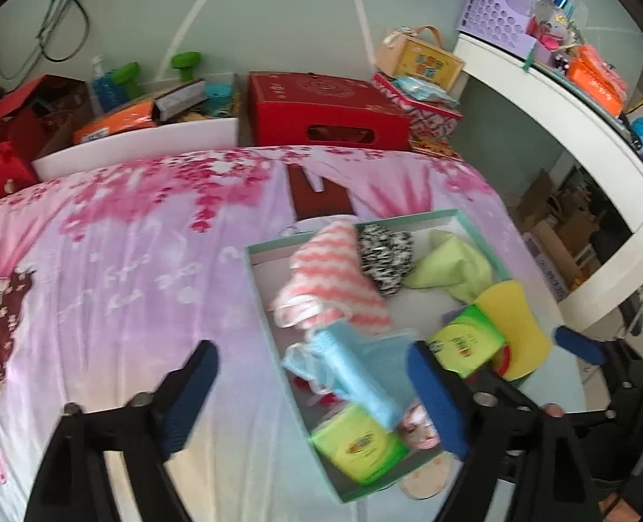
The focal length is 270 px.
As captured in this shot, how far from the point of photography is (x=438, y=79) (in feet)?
1.916

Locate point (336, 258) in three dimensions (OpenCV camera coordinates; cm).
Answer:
(1.3, -0.2, 22.7)

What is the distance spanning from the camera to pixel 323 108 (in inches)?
18.05

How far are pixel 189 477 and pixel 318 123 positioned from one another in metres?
0.549

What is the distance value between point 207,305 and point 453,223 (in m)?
0.332

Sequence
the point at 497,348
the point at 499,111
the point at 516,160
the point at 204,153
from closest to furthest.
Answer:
the point at 497,348
the point at 204,153
the point at 499,111
the point at 516,160

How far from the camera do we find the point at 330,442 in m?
0.155

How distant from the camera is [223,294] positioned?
241mm

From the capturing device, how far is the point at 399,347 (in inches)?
6.86

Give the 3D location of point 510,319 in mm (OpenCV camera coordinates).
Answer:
(187, 55, 218)

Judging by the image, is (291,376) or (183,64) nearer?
(291,376)

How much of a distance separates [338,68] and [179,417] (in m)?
0.798

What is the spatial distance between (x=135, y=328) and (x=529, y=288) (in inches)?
19.97

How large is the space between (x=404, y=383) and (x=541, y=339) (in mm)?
174

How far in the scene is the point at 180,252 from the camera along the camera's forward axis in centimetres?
25.8

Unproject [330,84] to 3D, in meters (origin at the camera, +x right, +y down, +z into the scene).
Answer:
(0.026, -0.423, 0.557)

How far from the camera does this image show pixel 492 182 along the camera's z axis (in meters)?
1.180

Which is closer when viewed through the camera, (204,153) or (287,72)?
(204,153)

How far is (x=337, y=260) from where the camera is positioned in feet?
0.744

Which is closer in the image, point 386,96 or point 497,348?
point 497,348

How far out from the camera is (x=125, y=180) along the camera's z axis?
0.305 metres

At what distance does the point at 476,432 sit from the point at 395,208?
33.2 cm

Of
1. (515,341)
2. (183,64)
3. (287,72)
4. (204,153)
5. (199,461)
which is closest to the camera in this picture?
(199,461)
